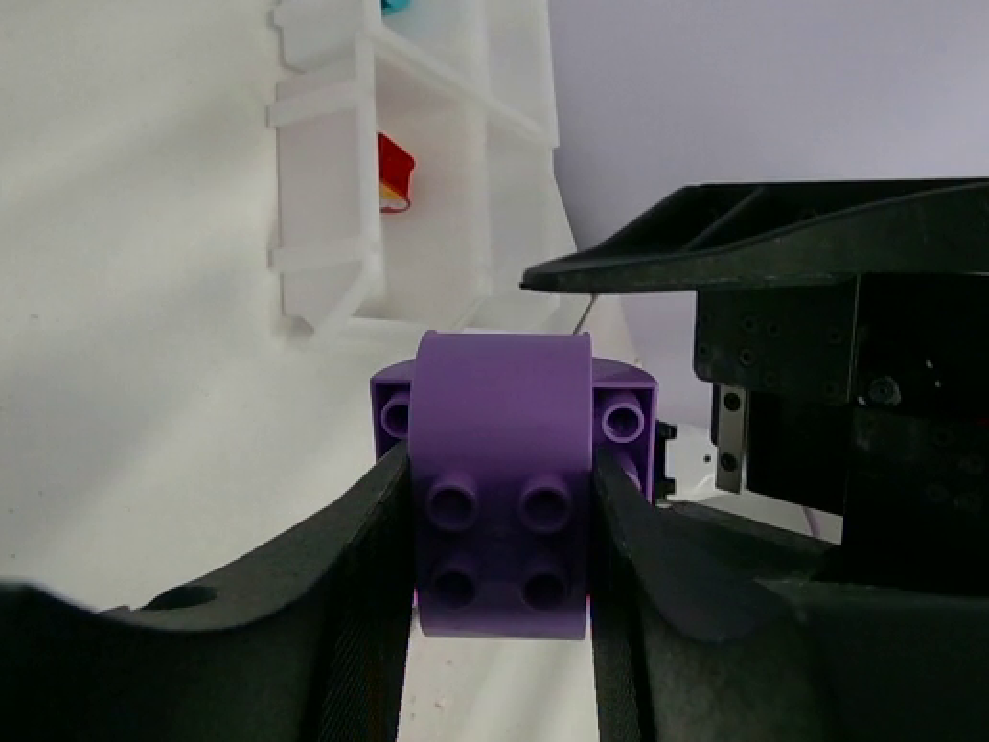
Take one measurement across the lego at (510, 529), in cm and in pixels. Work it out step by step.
Actual span ≈ 5.3 cm
Endpoints: (508, 635), (515, 336)
Span in pixels = √((515 − 508)² + (635 − 336)²) = 299 px
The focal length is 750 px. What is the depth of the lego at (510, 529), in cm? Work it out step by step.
Distance from the camera = focal length × actual span / span in pixels = 750 × 5.3 / 299 = 13.3 cm
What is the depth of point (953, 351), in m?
0.19
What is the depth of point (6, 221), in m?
0.32
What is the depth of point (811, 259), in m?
0.17
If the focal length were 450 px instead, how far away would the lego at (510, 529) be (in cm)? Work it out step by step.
Distance from the camera = focal length × actual span / span in pixels = 450 × 5.3 / 299 = 8.0 cm
